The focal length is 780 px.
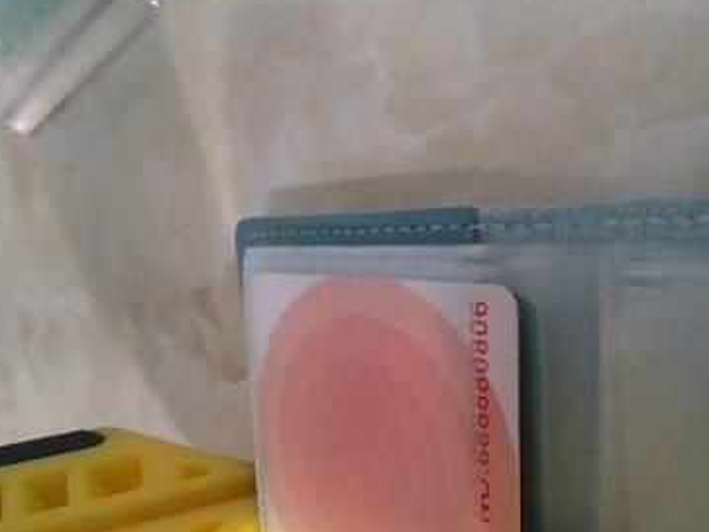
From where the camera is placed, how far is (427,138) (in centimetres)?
11.2

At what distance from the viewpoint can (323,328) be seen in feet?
0.37

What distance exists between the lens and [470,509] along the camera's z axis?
0.304 feet

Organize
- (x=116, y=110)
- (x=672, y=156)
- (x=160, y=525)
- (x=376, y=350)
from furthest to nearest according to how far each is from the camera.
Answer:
(x=116, y=110) > (x=160, y=525) > (x=376, y=350) > (x=672, y=156)

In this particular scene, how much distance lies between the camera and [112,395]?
21.7cm

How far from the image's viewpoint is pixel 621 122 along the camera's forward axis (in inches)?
3.41

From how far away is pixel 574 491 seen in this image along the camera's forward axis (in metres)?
0.10

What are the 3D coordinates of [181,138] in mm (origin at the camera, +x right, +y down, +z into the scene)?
(-37, -28, 173)

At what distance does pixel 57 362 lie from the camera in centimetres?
25.2

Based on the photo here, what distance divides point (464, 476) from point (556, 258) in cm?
2.9

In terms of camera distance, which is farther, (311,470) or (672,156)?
(311,470)

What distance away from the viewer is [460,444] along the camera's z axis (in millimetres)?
94

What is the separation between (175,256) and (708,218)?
127 millimetres

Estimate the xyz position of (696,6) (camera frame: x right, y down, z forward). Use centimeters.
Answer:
(3.6, -2.7, 7.9)

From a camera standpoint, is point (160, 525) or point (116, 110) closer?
point (160, 525)

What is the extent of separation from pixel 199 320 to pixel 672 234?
0.12 metres

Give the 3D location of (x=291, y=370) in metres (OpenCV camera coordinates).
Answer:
(-0.009, 0.016, 0.118)

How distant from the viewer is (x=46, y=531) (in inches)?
5.27

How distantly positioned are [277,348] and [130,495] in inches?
1.76

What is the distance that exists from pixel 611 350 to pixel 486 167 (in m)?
0.03

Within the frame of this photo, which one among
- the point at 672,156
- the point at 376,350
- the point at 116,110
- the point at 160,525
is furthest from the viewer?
the point at 116,110

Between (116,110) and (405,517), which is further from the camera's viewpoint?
(116,110)

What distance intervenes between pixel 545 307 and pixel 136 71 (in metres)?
0.13
